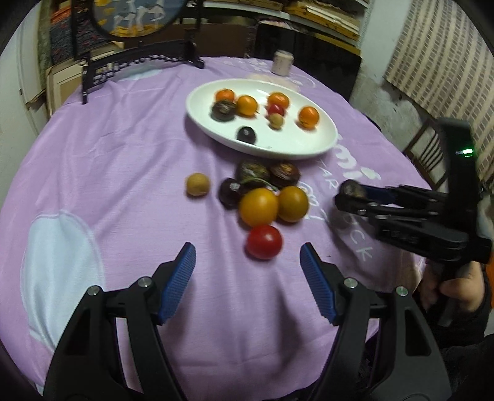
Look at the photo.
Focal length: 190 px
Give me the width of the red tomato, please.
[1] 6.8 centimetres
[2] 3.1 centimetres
[2]
